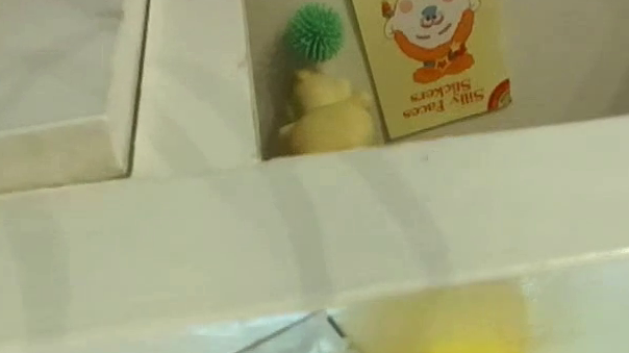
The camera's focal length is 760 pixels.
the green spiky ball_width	4.0 centimetres.
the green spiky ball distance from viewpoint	51.7 centimetres.
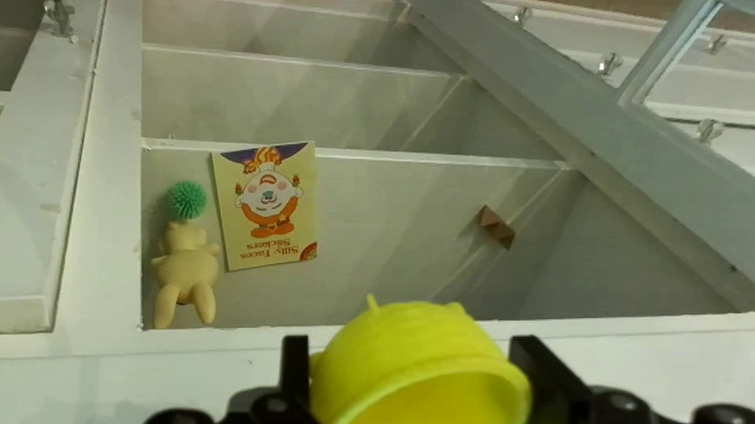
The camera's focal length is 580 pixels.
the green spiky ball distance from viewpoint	56.1 centimetres.
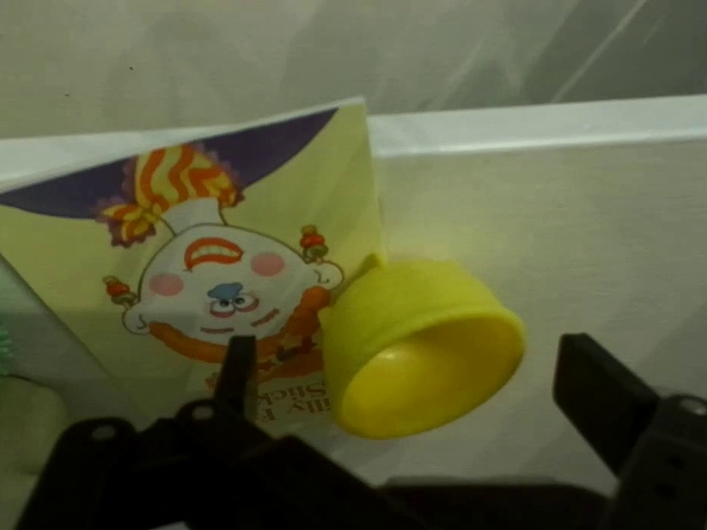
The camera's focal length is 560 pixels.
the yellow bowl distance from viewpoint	17.5 centimetres.
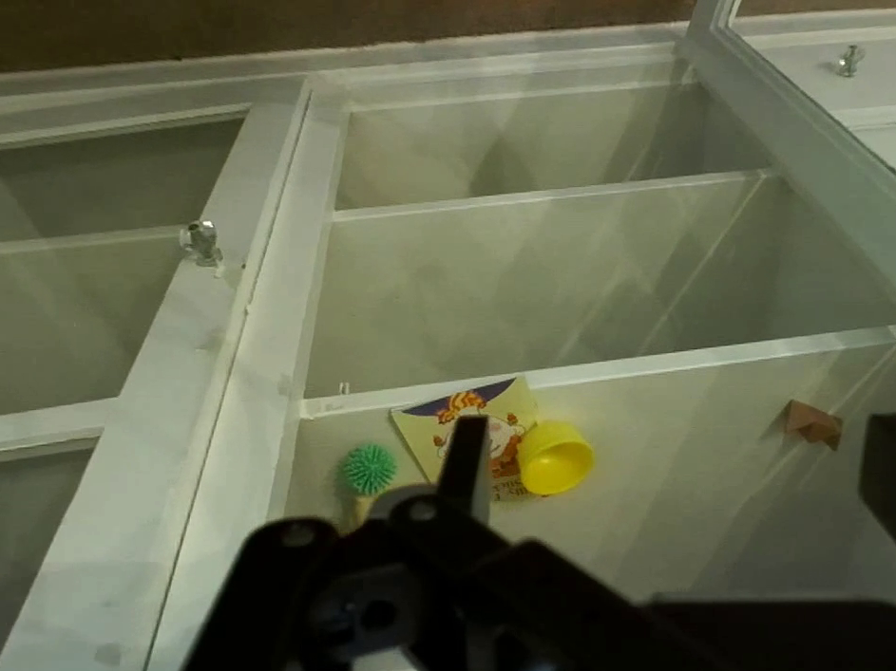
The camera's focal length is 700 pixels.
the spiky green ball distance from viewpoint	52.0 centimetres.
